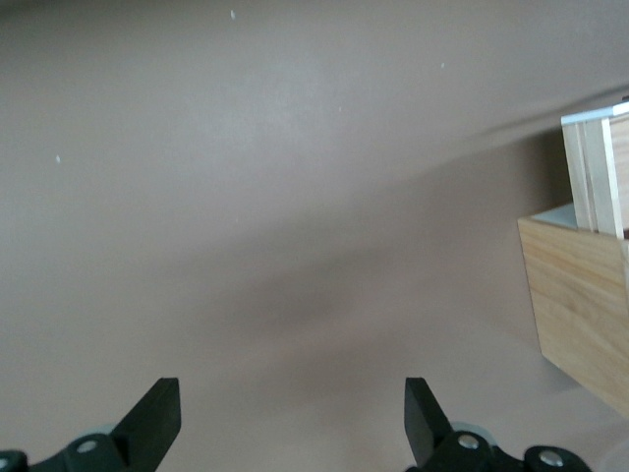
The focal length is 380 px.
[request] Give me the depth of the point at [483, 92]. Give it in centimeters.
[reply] 56.7 cm
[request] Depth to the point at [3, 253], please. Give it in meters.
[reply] 0.558 m
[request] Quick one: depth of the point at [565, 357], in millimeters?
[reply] 600 mm
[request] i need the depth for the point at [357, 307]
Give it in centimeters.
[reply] 62.3 cm
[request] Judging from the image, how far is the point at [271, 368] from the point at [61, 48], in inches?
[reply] 21.9 in
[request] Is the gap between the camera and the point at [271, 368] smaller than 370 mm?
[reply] Nope
